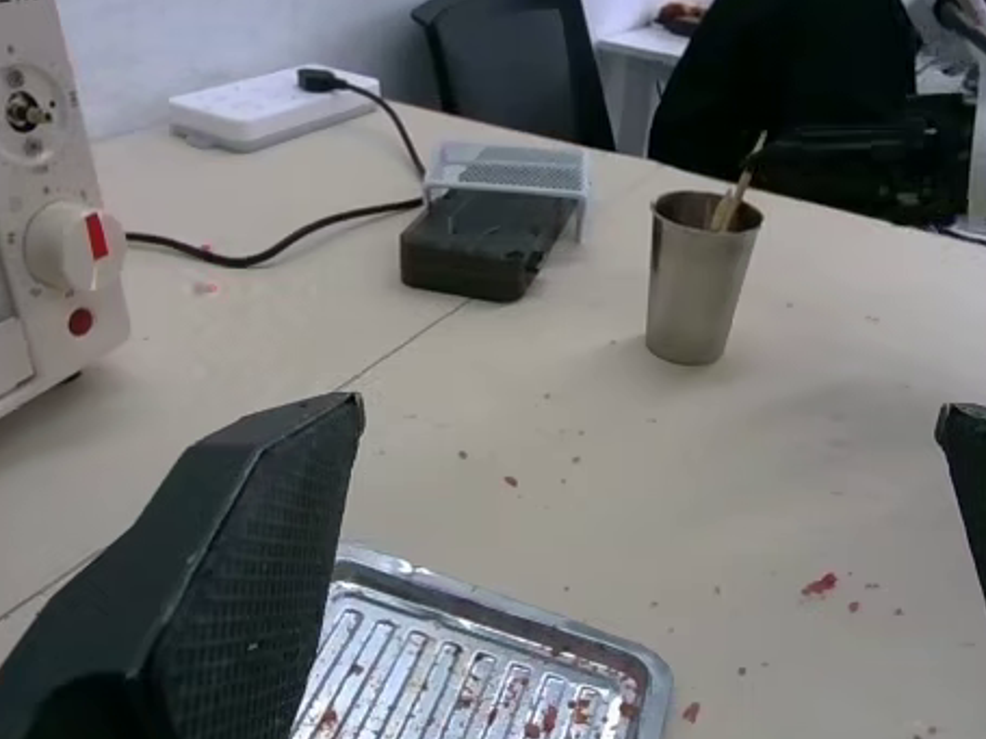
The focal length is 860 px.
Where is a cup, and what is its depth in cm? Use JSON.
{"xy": [696, 263], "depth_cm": 45.8}
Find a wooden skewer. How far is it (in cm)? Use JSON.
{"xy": [727, 209], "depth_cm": 47.4}
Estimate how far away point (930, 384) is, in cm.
49.0
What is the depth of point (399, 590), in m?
0.308
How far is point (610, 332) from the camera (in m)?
0.510
